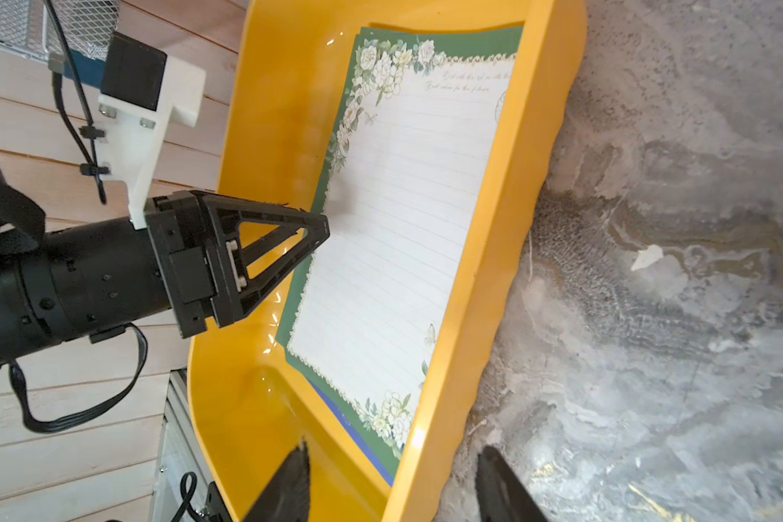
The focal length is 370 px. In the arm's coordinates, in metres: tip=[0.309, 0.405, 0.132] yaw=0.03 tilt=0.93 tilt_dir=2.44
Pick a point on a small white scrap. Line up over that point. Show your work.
Small white scrap: pixel (648, 256)
Where the gripper would land: (568, 396)
Gap right in the image: about 0.036 m
Gap up in the image: about 0.058 m
Image right, in the arm's axes = (cos(yaw), sin(yaw)) = (cos(0.03), sin(0.03)) = (1.000, 0.030)
Image up, in the arm's axes = (-sin(yaw), cos(yaw)) = (-0.030, 1.000)
Move = gap right * image right + gap up * image up = 0.036 * (1.000, 0.030) + 0.058 * (-0.030, 1.000) = (0.034, 0.059) m
New position = tip + move = (0.309, 0.405) + (0.034, 0.059) = (0.343, 0.464) m
Distance to move = sqrt(0.034^2 + 0.059^2) = 0.068 m
Lined up before moving (within 0.02 m)? 0.068 >= 0.02, so no
